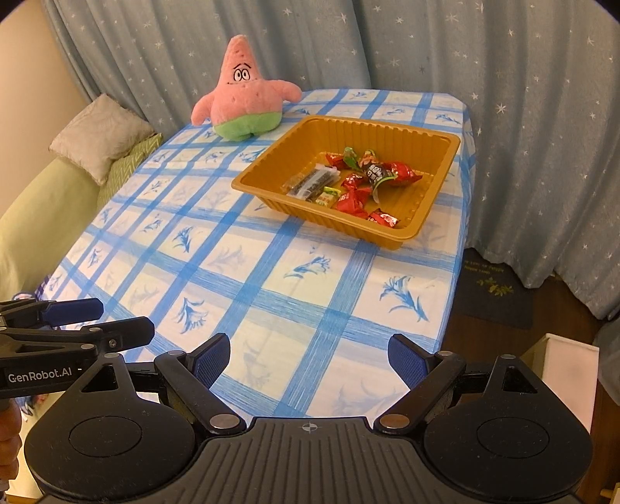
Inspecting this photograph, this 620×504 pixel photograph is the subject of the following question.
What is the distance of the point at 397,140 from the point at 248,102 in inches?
12.85

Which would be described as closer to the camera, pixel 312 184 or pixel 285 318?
pixel 285 318

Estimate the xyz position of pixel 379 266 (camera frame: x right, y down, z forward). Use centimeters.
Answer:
(8.3, -0.1, 33.4)

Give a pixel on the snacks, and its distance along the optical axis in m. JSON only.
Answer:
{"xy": [355, 180], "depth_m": 0.404}

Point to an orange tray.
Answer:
[413,200]

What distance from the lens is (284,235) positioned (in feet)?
1.32

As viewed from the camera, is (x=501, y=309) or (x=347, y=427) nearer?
(x=347, y=427)

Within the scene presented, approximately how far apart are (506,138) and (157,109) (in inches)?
58.09

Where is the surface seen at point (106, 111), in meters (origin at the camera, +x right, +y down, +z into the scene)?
(-1.052, -0.812, 1.072)

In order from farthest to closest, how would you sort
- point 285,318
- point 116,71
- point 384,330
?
point 116,71
point 285,318
point 384,330

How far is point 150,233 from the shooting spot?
49.5 centimetres

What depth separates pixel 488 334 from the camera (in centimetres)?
94.2

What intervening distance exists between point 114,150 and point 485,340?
180.8cm

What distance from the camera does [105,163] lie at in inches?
41.27

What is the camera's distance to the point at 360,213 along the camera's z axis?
14.45 inches

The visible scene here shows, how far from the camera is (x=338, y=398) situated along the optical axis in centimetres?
25.3

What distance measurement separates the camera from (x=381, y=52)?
63.6cm

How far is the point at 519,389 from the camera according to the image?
0.215 ft

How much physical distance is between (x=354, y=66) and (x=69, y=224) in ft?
4.61

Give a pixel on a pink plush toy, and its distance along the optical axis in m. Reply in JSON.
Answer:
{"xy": [248, 104], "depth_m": 0.527}
